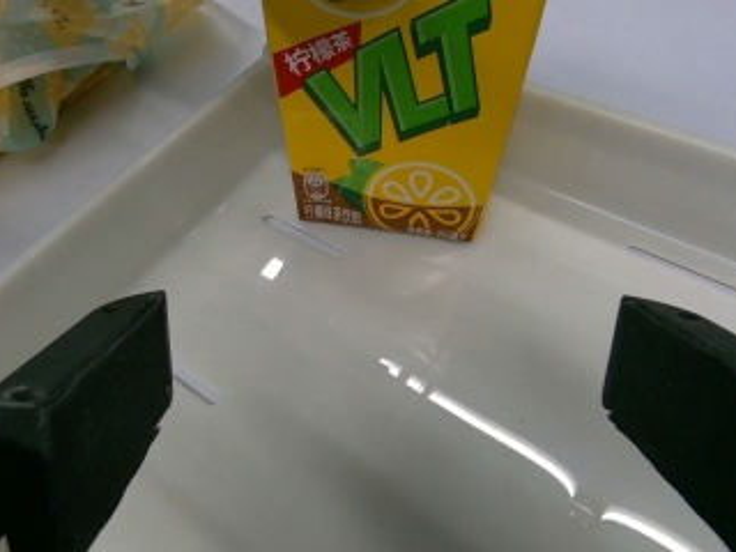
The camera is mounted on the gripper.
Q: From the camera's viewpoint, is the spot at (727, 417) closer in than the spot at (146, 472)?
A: yes
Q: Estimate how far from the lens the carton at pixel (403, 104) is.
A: roughly 5.5 inches
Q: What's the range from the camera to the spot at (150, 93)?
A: roughly 9.3 inches
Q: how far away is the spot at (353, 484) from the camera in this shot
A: roughly 5.3 inches
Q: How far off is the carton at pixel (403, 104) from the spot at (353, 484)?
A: roughly 4.1 inches
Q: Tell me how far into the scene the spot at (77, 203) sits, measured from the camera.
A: roughly 7.8 inches
